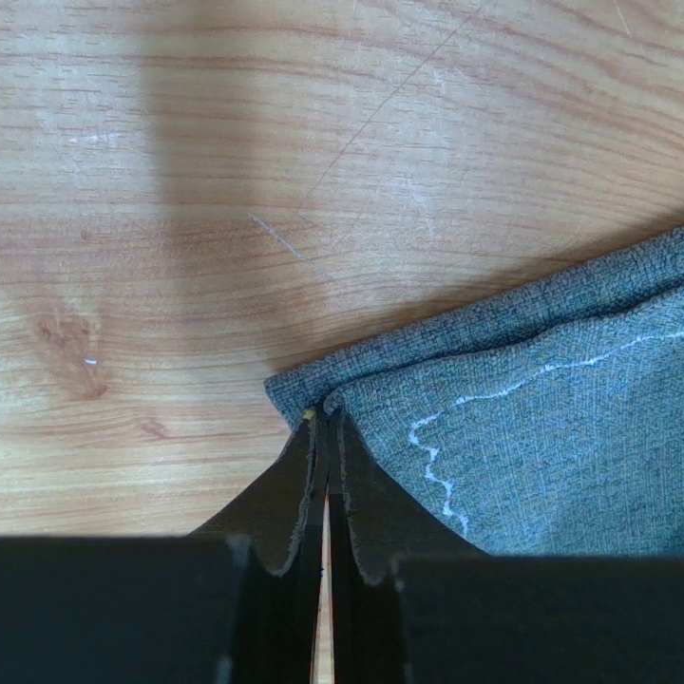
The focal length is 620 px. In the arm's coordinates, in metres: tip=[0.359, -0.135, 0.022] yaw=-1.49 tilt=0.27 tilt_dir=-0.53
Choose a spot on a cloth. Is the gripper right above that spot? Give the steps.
Cloth: pixel (667, 405)
Where the gripper would land: (322, 395)
Gap right in the picture ≈ 0.106 m
Gap up in the picture ≈ -0.021 m
Picture right, in the arm's axes = (cos(yaw), sin(yaw)) = (cos(-1.49), sin(-1.49)) = (0.081, -0.997)
Picture up, in the arm's axes = (-sin(yaw), cos(yaw)) = (0.997, 0.081)
Move = gap right × picture right + gap up × picture up = 0.106 × (0.081, -0.997) + (-0.021) × (0.997, 0.081) = (-0.012, -0.107) m
Target = tip + move = (0.359, -0.135) + (-0.012, -0.107) = (0.347, -0.242) m
Distance to move = √((-0.012)² + (-0.107)²) = 0.108 m
Lined up (within 0.02 m)? 0.108 ≥ 0.02, so no
